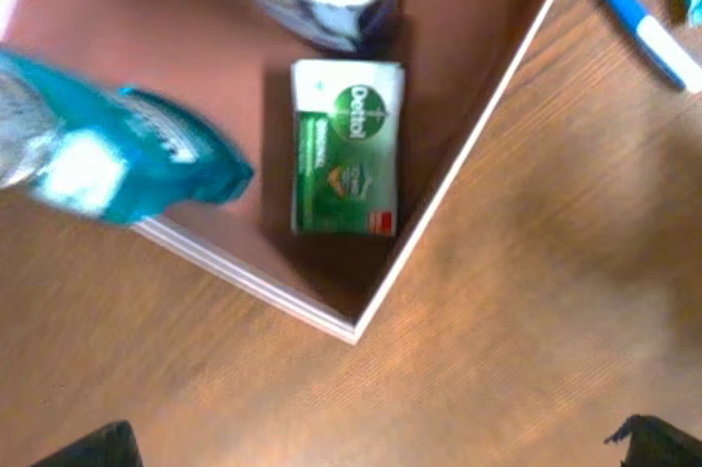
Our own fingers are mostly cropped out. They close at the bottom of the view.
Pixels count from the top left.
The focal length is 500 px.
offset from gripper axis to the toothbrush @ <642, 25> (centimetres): 13.3 to the right / 7.2 up
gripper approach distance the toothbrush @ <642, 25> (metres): 0.218
